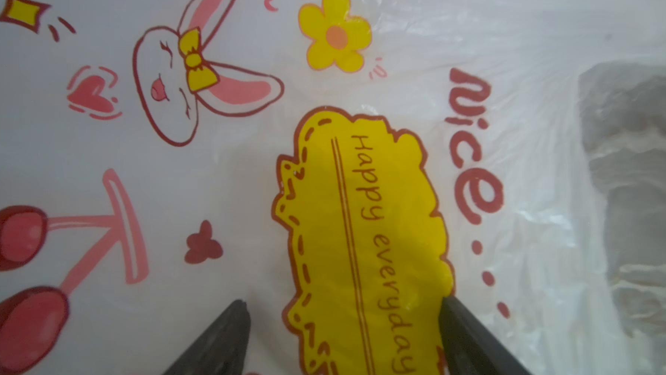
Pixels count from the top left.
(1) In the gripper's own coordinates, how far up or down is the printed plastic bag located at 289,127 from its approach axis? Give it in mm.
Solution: You need 53 millimeters up.
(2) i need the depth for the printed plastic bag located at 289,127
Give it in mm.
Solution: 108 millimeters from the camera.
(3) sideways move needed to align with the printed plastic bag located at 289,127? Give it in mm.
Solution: Around 25 millimeters left.
